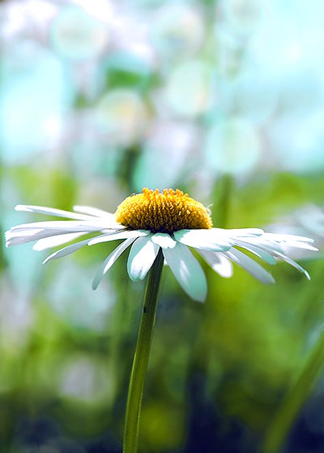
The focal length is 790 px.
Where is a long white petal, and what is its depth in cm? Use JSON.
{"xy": [70, 225], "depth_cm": 12.7}
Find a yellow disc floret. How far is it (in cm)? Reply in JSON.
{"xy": [163, 212], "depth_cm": 13.1}
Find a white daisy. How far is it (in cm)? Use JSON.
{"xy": [158, 232], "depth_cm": 12.8}
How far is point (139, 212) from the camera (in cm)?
13.1
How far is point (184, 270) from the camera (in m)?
0.114
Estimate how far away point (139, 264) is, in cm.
11.4
